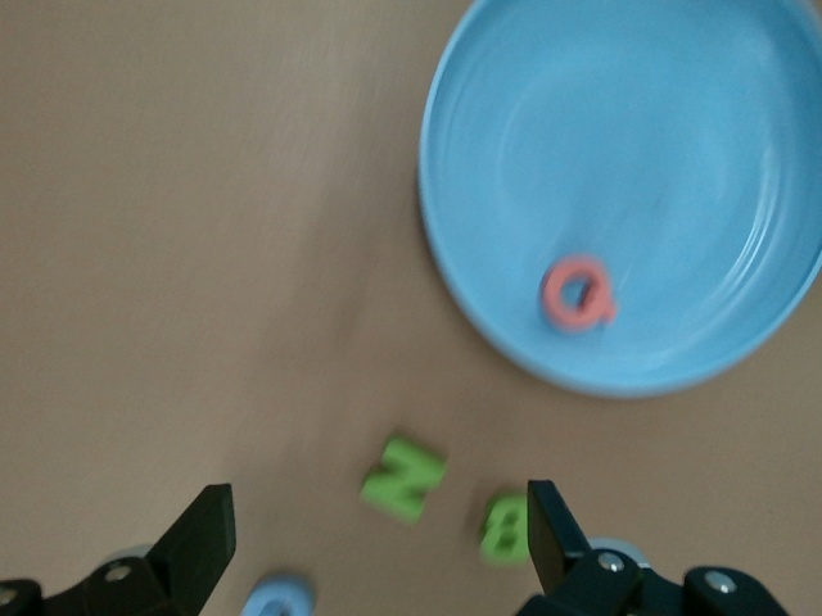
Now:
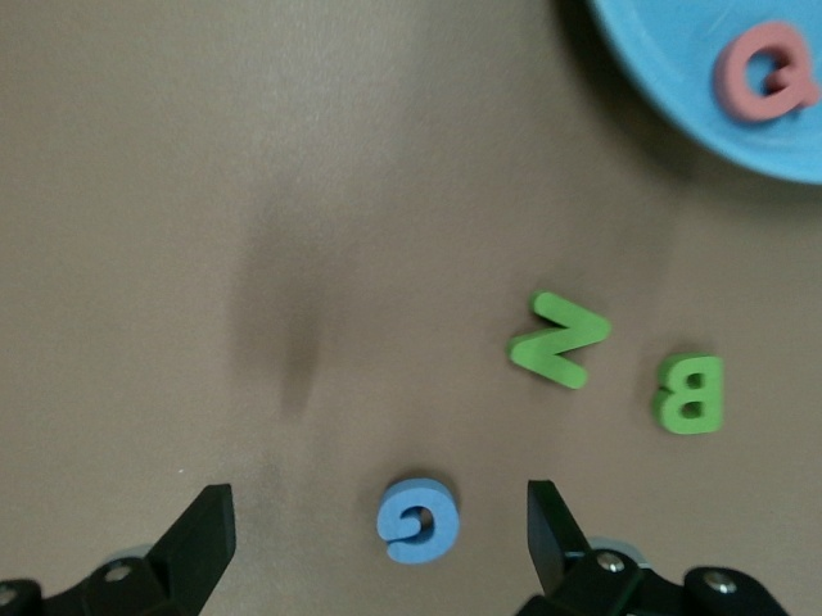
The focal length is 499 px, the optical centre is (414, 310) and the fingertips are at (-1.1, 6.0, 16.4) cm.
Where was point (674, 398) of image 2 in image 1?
[493, 530]
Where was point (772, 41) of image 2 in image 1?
[580, 271]
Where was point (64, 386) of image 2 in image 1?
out of view
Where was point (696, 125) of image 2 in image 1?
[514, 339]
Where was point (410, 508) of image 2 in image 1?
[273, 602]
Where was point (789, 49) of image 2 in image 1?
[593, 274]
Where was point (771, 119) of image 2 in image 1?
[582, 330]
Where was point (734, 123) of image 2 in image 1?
[553, 330]
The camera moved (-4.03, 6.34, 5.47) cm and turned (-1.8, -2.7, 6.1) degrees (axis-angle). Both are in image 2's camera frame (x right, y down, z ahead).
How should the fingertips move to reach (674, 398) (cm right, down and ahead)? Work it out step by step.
Match in image 1: (493, 530)
Lens distortion: small
Without the rotation = (493, 530) rotated by (1.8, 2.7, -6.1) degrees = (538, 503)
Shift in x = 538 - 674 = -136 px
Pixels from centre = 538 - 414 = 124 px
Depth = (focal length × move right - pixels from centre × move ahead) / shift = (499 × (-4.03) - 124 × 5.47) / (-136) = (-2010.97 - 678.28) / (-136) = -2689.25 / (-136) = 19.8 cm
Right of the camera ≈ 10.5 cm
Down from the camera ≈ 3.5 cm
From the fingertips = (right, down, depth) - fingertips = (10.5, 3.5, 19.8) - (-1.1, 6.0, 16.4) = (11.6, -2.5, 3.4) cm
Between the fingers? no
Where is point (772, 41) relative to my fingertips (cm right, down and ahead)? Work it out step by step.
Match in image 1: (580, 271)
Lens distortion: small
Without the rotation = (580, 271) rotated by (1.8, 2.7, -6.1) degrees = (601, 235)
Shift in y = 235 - 41 = 194 px
Pixels from centre = 235 - 310 = -75 px
Depth = (focal length × move down - pixels from centre × move ahead) / shift = (499 × 6.34 - (-75) × 5.47) / 194 = (3163.66 - (-410.25)) / 194 = 3573.91 / 194 = 18.4 cm
Right of the camera ≈ 13.4 cm
Down from the camera ≈ -10.0 cm
From the fingertips = (right, down, depth) - fingertips = (13.4, -10.0, 18.4) - (-1.1, 6.0, 16.4) = (14.5, -16.0, 2.0) cm
Between the fingers? no
